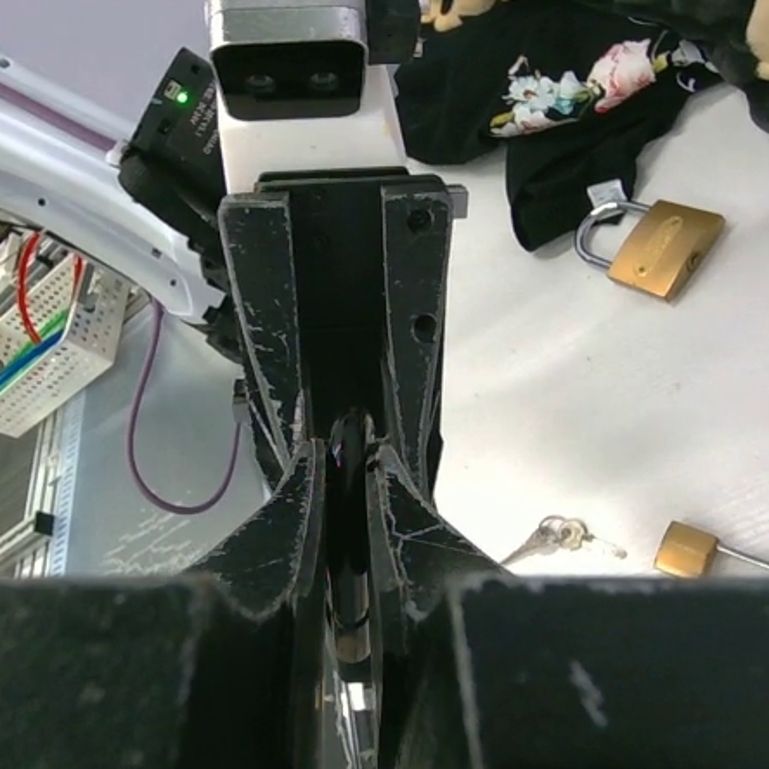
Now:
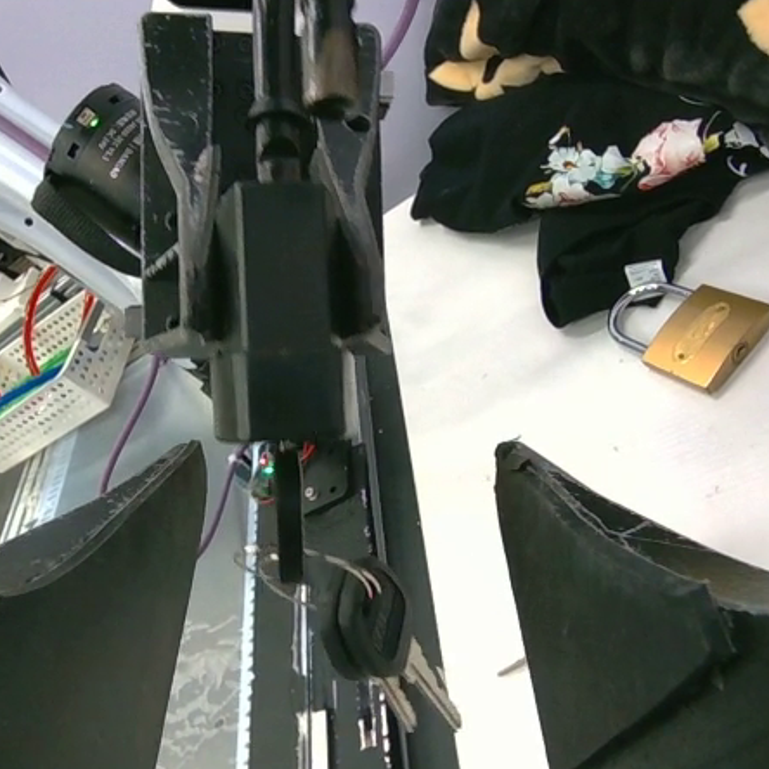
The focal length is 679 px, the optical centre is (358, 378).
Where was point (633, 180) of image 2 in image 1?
[590, 104]
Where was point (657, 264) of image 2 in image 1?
[616, 183]
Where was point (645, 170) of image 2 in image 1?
[600, 93]
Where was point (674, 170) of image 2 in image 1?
[627, 92]
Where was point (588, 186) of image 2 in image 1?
[548, 113]
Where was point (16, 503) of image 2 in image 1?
[36, 464]
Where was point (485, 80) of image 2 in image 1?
[443, 11]
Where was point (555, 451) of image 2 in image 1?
[533, 368]
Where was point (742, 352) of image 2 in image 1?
[695, 261]
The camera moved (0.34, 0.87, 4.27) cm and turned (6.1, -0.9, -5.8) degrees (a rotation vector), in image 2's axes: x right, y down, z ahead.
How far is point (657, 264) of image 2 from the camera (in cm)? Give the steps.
Match in image 1: (616, 183)
Lens distortion: small
With the camera's turn undone = (616, 183) rotated by (-6.1, 0.9, 5.8) degrees = (637, 285)
Disparity in y = 285 - 264 = 21 px
Pixels from centre = 285 - 378 = -93 px
Depth = (focal length * move down - pixels from centre * move ahead) / disparity = (679 * 0.87 - (-93) * 4.27) / 21 = (590.73 - (-397.11)) / 21 = 987.84 / 21 = 47.0 cm
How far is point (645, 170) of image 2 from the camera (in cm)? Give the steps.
Match in image 1: (600, 93)
Lens distortion: small
With the camera's turn undone = (600, 93) rotated by (-6.1, 0.9, 5.8) degrees = (626, 198)
Disparity in y = 198 - 170 = 28 px
Pixels from centre = 198 - 378 = -180 px
Depth = (focal length * move down - pixels from centre * move ahead) / disparity = (679 * 0.87 - (-180) * 4.27) / 28 = (590.73 - (-768.6)) / 28 = 1359.33 / 28 = 48.5 cm
